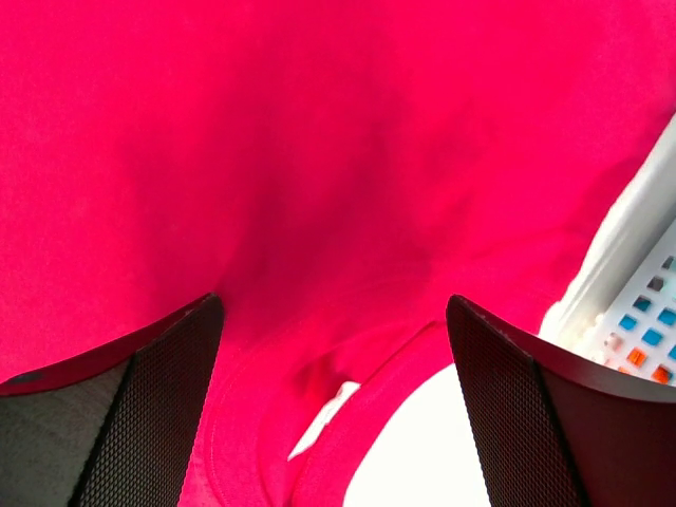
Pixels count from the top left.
Q: How far does the hand have to reach forward to get level with the t-shirt at (339, 166)? Reply in plain English.
A: That'd be 3.4 cm.
